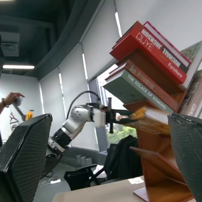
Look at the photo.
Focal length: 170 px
Which is nearer to us in this shot, the spot at pixel (88, 106) or the spot at pixel (18, 162)?

The spot at pixel (18, 162)

Need to know if the spot at pixel (124, 39) is further from the camera than the spot at pixel (198, 120). True or false?

True

Estimate the camera's range to the spot at pixel (188, 177). (in cm)

8.2 cm

Tell me the distance between the spot at pixel (88, 106) and the spot at pixel (173, 48). (in cm)

32.5 cm

Compare the depth of the spot at pixel (173, 48) and the spot at pixel (1, 160). Which is farther?

The spot at pixel (173, 48)

How much distance lies between the spot at pixel (1, 160) and the spot at pixel (198, 120), point to point (cm)?

8.6 cm

